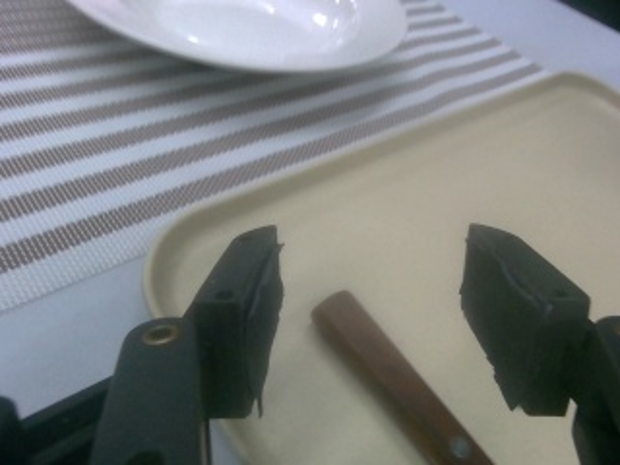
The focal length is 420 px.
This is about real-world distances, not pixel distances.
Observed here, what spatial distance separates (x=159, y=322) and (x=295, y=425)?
0.243 feet

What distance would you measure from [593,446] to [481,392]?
0.092 meters

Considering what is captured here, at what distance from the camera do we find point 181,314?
145mm

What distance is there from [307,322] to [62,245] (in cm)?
9.4

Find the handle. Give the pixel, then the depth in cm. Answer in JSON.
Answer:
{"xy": [386, 372], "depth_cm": 14.0}

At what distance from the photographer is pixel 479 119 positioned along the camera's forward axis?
0.266 m

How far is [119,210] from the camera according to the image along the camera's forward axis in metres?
0.172

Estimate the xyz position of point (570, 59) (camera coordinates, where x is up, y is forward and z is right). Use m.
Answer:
(0.166, 0.386, 0.248)

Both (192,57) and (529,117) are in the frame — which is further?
(529,117)

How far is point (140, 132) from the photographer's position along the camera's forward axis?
0.668ft

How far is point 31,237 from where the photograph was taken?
158 mm

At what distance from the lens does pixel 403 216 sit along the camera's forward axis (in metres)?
0.197

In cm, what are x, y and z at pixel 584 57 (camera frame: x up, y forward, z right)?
(17.3, 39.8, 27.0)

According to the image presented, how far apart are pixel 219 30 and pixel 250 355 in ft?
0.828

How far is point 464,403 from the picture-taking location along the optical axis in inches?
5.64

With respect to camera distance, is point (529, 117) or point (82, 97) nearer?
point (82, 97)

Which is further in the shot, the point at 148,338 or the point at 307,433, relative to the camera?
the point at 307,433

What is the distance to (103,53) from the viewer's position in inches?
9.39
